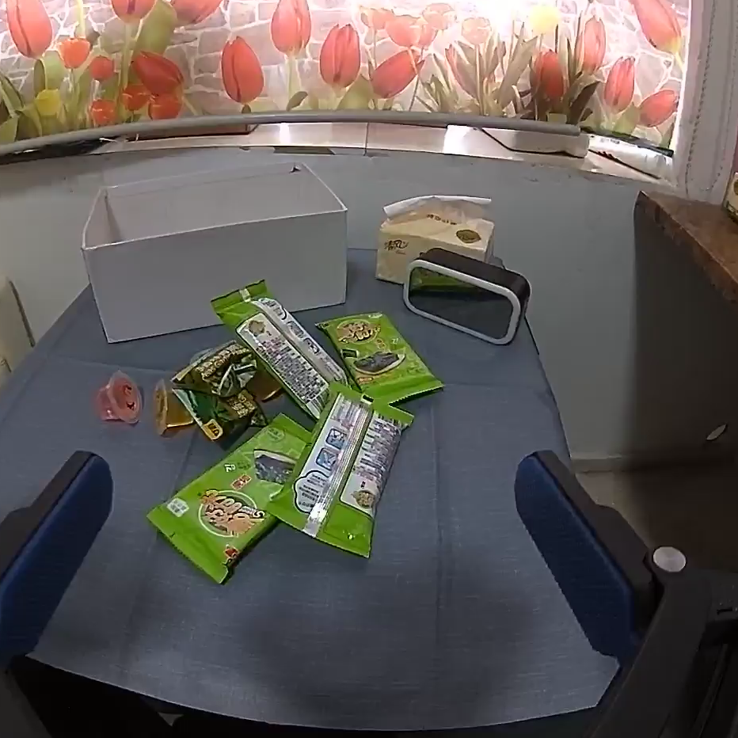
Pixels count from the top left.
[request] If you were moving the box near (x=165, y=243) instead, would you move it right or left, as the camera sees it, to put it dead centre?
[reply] Right.
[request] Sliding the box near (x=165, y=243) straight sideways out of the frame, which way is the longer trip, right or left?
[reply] Right.
